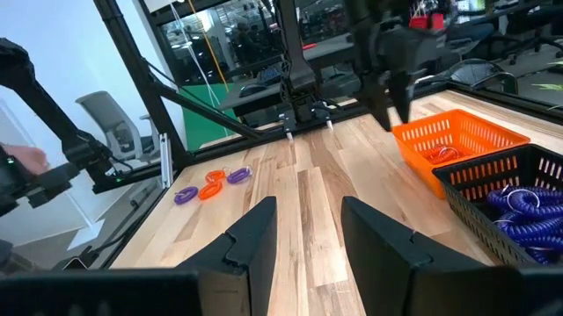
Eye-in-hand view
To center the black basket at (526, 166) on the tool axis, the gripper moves 0.253m right and 0.061m down.
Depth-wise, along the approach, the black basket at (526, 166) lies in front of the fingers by 0.193m.
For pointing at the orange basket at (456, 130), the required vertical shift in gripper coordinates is down.
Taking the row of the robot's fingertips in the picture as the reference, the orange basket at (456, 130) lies above it.
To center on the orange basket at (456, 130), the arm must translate right.
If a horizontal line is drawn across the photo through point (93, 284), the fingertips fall above it.
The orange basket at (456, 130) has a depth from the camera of 0.446m.
